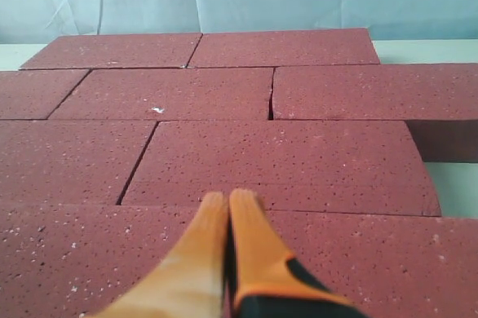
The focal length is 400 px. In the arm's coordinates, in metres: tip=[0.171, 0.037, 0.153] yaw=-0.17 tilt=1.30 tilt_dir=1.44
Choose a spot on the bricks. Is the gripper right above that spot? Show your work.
Bricks: at (283, 151)
Spot straight below the gripper: below the picture
Gap right in the picture ≈ 0.031 m
Gap up in the picture ≈ 0.186 m
Picture right, in the arm's axes = (cos(yaw), sin(yaw)) = (cos(-0.17), sin(-0.17)) = (0.986, -0.169)
Picture up, in the arm's axes = (-sin(yaw), cos(yaw)) = (0.169, 0.986)
Move = gap right × picture right + gap up × picture up = 0.031 × (0.986, -0.169) + 0.186 × (0.169, 0.986) = (0.062, 0.178) m
New position = tip + move = (0.171, 0.037) + (0.062, 0.178) = (0.233, 0.215) m
Length of the move = √(0.062² + 0.178²) = 0.188 m
Lined up (within 0.02 m)? 0.188 ≥ 0.02, so no
